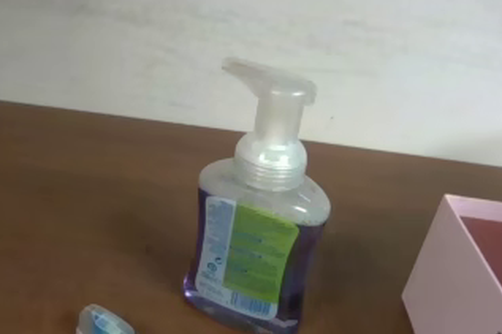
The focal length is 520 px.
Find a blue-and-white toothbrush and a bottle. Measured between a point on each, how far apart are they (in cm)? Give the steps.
Blue-and-white toothbrush: at (103, 330), depth ≈ 30.1 cm
Bottle: at (262, 203), depth ≈ 29.2 cm
Offset in the image plane ≈ 11.8 cm
Depth offset = 30.1 − 29.2 = 0.9 cm
Distance = √(offset in the image plane² + depth offset²) = √(11.8² + 0.9²) = 11.8 cm
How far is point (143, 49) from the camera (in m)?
0.586
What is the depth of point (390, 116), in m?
0.621
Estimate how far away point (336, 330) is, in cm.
35.5
